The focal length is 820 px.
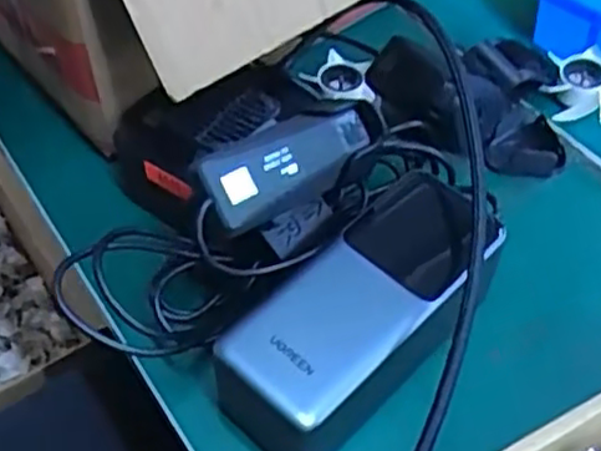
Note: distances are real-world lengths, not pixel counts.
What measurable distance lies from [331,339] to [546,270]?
0.474 feet

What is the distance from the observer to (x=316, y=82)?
1.436 ft

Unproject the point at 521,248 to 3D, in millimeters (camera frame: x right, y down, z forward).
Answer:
(109, 11, 406)

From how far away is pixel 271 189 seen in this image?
1.038 feet

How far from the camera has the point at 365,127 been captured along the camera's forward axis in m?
0.328

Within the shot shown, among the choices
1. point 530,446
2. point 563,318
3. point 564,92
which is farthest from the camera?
point 564,92

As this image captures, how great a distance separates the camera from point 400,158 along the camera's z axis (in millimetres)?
377

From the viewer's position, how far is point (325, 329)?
31.3 cm

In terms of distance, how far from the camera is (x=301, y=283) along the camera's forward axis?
32.4 centimetres

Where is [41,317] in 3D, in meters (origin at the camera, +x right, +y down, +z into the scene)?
(-0.308, 0.109, 0.963)

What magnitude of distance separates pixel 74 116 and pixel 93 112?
33mm

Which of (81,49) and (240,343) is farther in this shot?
(81,49)

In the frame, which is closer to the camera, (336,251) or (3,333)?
(336,251)

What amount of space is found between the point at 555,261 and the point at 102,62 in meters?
0.237

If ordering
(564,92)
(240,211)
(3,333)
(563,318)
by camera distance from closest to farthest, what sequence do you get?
(240,211)
(563,318)
(564,92)
(3,333)

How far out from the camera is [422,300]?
1.059 ft

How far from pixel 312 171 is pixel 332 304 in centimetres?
5.3

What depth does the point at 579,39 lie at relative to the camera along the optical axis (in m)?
0.439

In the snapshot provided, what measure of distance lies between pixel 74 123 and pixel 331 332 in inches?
7.90

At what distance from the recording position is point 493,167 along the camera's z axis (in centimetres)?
41.4

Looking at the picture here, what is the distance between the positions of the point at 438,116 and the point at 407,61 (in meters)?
0.045

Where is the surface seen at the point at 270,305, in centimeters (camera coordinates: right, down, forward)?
(-1.2, 3.1, 31.7)

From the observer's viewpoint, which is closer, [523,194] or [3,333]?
[523,194]
